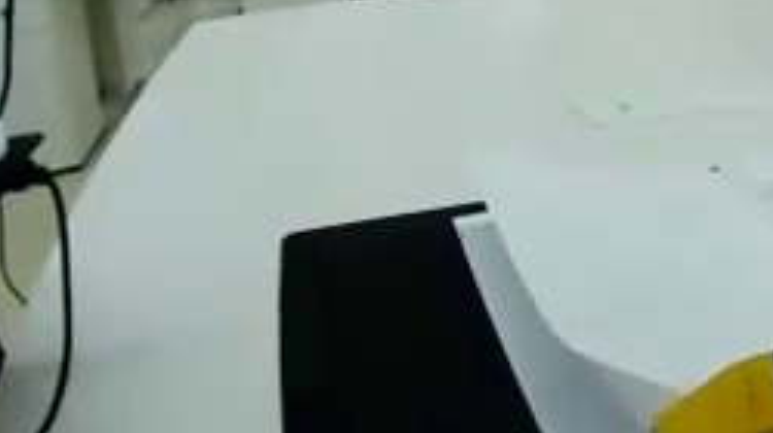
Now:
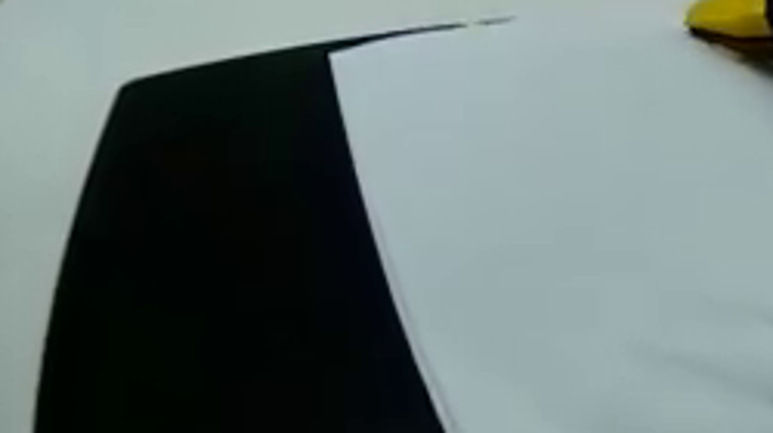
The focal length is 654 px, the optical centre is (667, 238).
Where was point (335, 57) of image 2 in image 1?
[459, 223]
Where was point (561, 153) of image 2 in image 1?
[637, 309]
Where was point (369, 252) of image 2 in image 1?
[516, 385]
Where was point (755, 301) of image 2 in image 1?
hidden
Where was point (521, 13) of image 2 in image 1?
[597, 177]
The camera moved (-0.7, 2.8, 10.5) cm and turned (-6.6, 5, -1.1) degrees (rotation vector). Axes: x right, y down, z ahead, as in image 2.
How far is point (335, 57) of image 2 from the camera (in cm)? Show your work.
In image 1: (459, 223)
Lens distortion: too large to triangulate
Depth by eye: about 26.8 cm
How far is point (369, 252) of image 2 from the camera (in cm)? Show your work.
In image 1: (516, 385)
Lens distortion: too large to triangulate
Depth by eye: about 17.5 cm
